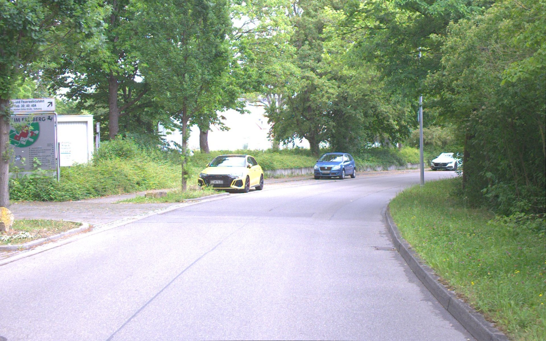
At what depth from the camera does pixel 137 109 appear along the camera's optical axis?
2002 inches

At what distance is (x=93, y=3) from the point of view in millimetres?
16939

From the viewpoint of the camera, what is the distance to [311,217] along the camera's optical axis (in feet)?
77.6

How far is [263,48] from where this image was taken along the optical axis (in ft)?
186

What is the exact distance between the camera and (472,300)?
926cm

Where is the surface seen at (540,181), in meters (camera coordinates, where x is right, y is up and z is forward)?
(5.70, -0.31, 20.62)

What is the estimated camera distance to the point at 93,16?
1717 centimetres

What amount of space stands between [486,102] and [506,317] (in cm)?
1377

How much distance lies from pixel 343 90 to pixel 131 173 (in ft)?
82.1

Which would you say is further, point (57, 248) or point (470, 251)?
point (57, 248)

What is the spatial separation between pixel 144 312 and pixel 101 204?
18626 millimetres

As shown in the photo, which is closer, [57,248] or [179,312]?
[179,312]

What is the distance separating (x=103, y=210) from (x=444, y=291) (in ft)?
53.7

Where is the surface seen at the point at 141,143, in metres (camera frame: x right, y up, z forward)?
(-5.87, 1.06, 44.05)

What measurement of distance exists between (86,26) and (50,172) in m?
14.0

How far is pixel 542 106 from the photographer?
57.6ft

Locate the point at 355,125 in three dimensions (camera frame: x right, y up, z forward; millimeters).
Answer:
(5624, 2765, 65330)

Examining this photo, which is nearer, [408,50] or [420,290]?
[420,290]

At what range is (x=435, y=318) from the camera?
932 centimetres

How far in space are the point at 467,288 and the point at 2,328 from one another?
15.3 ft

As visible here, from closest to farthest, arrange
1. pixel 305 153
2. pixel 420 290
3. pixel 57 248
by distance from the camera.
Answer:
pixel 420 290, pixel 57 248, pixel 305 153

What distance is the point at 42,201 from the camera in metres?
29.0

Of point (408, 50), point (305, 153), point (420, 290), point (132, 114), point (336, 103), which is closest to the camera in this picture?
point (420, 290)
